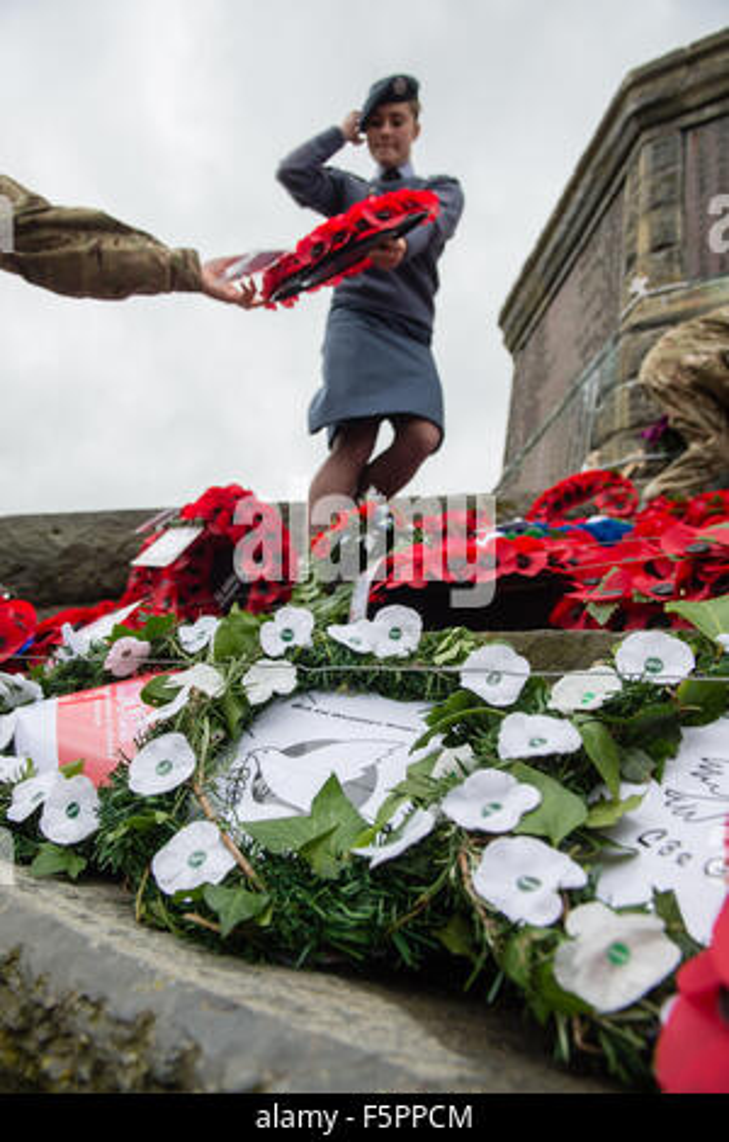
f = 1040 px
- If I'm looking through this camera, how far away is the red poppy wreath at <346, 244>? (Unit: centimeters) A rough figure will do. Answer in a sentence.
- From the viewpoint of this photo, the red poppy wreath at <346, 244> is 253 centimeters away.
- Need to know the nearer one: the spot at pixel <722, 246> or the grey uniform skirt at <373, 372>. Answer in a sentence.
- Weighing the spot at pixel <722, 246> against the grey uniform skirt at <373, 372> for camera distance, the nearer is the grey uniform skirt at <373, 372>.
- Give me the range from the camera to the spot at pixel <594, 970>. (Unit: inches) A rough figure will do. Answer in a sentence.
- Seen from the camera, the spot at pixel <594, 970> lies at a depth of 41 inches.
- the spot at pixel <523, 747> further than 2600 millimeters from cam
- No
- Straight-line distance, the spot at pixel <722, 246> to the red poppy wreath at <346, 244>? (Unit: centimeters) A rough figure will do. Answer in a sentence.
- The spot at pixel <722, 246> and the red poppy wreath at <346, 244> sit about 205 centimeters from each other.
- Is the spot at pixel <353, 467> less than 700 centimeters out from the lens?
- Yes
